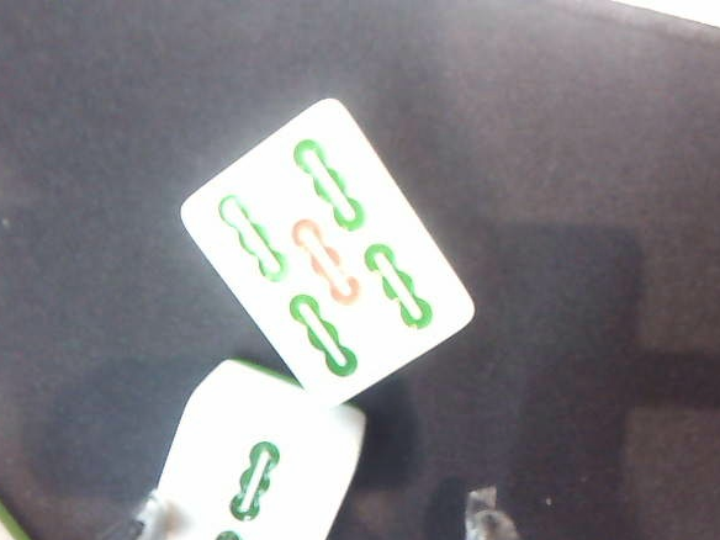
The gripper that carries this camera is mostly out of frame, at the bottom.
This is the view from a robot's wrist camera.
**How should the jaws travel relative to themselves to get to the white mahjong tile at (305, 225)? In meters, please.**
0.002 m left / 0.044 m up / 0.023 m forward

